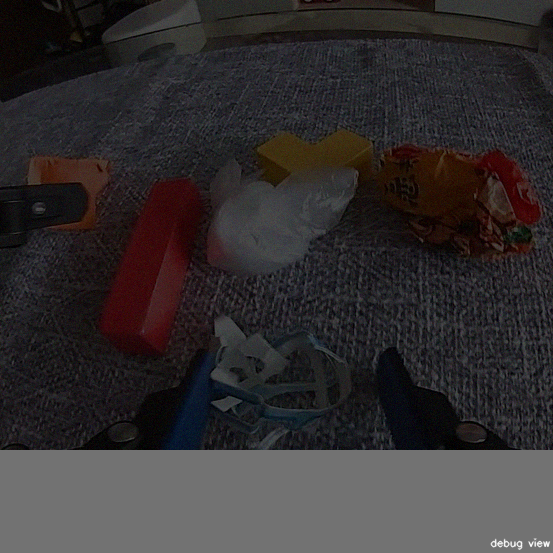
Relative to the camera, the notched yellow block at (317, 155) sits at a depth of 17.0 centimeters.
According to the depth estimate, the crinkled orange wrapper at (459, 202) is 12.6 centimeters from the camera.
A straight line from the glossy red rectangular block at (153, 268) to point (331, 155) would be 8.9 centimeters long.
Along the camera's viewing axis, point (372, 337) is 13.0 centimeters out.
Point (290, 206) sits 13.6 centimeters from the camera.
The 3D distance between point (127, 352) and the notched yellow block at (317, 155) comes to 11.5 centimeters.
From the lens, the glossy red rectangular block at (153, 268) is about 14.3 centimeters away.
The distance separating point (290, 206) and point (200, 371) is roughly 6.4 centimeters.
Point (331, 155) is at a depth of 16.8 centimeters.
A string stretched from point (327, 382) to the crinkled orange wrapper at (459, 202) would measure 7.7 centimeters.
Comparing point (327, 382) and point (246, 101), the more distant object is point (246, 101).
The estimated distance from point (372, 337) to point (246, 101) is 18.2 centimeters.
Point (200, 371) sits 10.2 centimeters from the camera.
